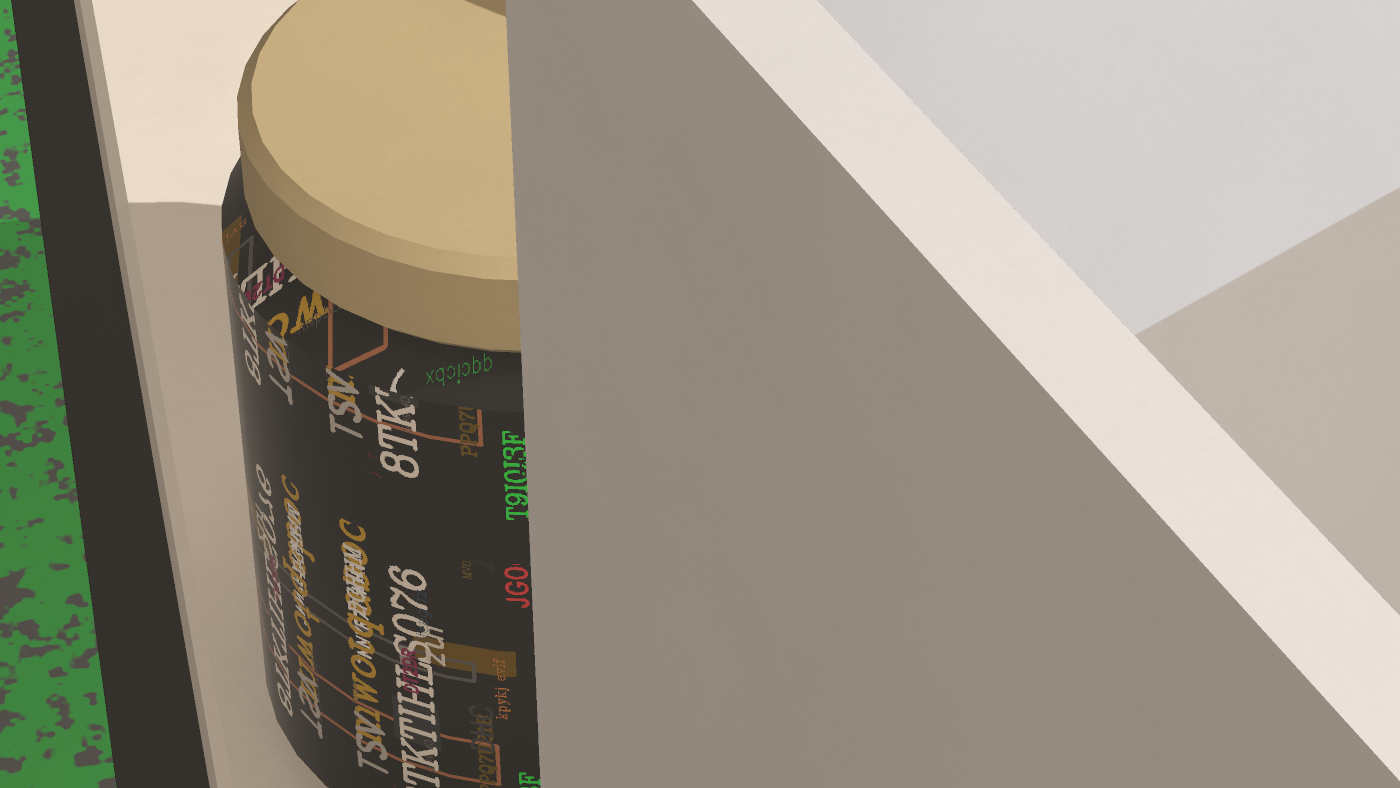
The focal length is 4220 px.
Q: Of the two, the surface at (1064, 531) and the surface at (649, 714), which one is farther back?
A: surface at (649, 714)
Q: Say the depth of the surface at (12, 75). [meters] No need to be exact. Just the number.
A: 1.82
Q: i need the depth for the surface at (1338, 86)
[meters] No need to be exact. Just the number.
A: 0.44
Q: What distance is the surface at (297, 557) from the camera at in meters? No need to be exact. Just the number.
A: 0.56
